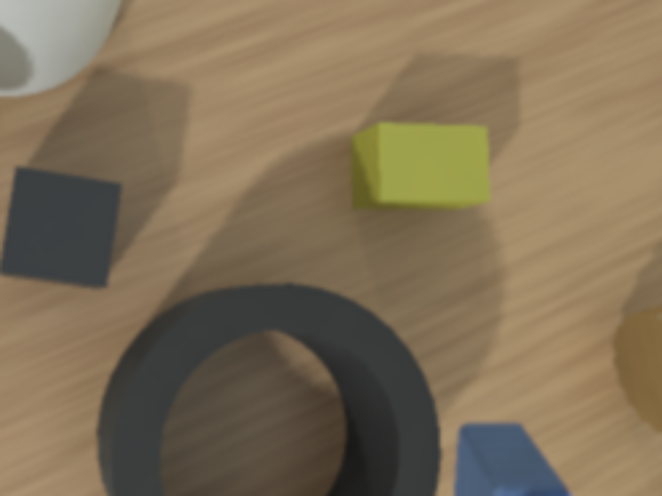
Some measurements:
I want to know how far the spot at (169, 201) is from the camera.
A. 12.7 inches B. 25.5 inches
Answer:
A
Tell me how far it is between the spot at (9, 49) and the block near (60, 228).
A. 2.2 inches B. 1.1 inches C. 4.7 inches D. 0.5 inches
Answer:
A
Depth to the spot at (36, 292), please.
A. 25.9 inches B. 5.6 inches C. 2.6 inches D. 12.0 inches
Answer:
D
